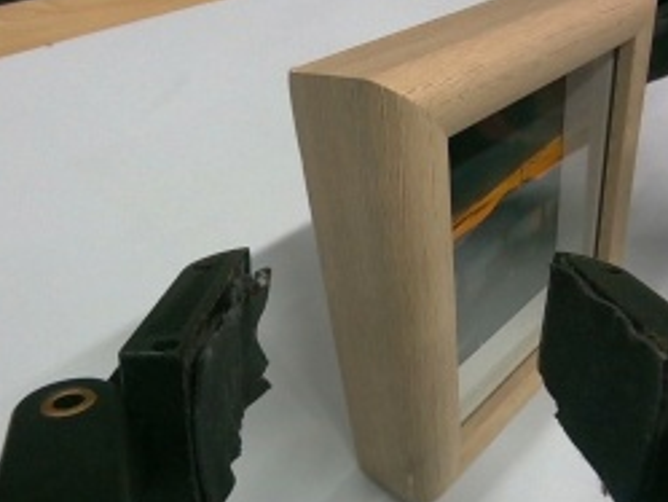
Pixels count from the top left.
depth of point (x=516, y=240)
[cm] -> The distance between the lens and point (x=516, y=240) is 17.0 centimetres.
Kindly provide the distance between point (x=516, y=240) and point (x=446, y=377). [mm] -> The actual distance between point (x=516, y=240) and point (x=446, y=377) is close to 51 millimetres.
